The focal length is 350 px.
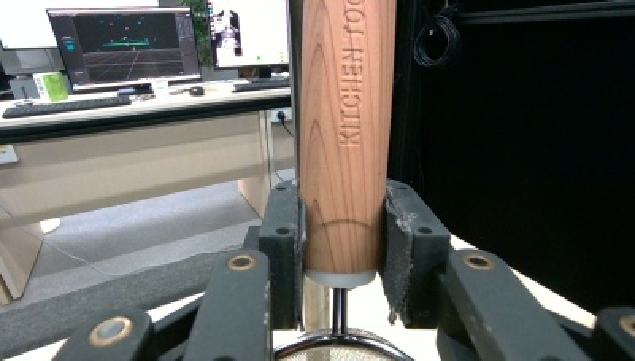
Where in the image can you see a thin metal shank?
(338,307)

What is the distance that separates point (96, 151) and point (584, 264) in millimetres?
1758

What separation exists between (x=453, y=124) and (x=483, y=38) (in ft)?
0.922

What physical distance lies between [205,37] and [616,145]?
1881 mm

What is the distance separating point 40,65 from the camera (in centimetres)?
290.4

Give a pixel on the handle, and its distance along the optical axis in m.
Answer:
[345,135], 0.088 m

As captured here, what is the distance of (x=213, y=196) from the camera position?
245.7cm

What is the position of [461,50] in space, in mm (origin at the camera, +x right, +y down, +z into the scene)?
(449, -408, 1085)

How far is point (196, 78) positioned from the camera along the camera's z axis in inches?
75.97

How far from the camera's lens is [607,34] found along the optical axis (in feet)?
2.541

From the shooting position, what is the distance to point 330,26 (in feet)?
0.274

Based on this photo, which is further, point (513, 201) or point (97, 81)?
point (97, 81)

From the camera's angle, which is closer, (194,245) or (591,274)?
(591,274)

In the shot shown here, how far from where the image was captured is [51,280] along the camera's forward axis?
160.1 cm

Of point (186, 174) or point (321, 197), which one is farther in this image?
point (186, 174)

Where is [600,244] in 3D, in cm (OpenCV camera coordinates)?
(69.3, 15.6, 84.7)

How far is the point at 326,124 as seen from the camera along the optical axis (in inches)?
3.44

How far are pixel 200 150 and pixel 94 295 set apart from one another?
80.0 centimetres

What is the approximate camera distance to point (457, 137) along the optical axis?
118.0cm
